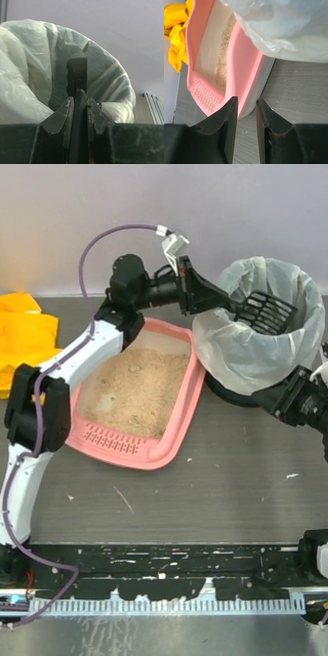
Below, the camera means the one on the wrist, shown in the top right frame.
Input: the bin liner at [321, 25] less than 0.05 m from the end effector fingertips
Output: no
